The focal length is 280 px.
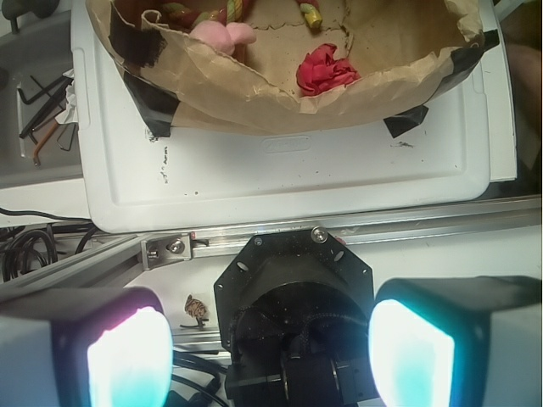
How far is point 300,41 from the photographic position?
268mm

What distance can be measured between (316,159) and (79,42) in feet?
0.858

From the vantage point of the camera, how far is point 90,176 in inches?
10.28

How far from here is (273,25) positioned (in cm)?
26.6

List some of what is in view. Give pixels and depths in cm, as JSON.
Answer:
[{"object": "white tray", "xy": [280, 181], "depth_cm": 26.6}]

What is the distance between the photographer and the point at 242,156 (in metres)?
0.266

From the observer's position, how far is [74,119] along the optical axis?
26.5 centimetres

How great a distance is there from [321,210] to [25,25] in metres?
0.369

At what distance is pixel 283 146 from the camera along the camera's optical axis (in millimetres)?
266

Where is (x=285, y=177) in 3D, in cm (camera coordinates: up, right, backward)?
(2.8, 2.6, -26.6)

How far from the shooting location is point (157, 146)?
265 mm

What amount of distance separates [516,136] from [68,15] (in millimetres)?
482

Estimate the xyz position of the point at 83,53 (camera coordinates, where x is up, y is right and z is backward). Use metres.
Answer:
(0.151, -0.171, -0.260)

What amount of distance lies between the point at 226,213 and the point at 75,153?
0.161m

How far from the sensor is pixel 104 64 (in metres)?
0.263
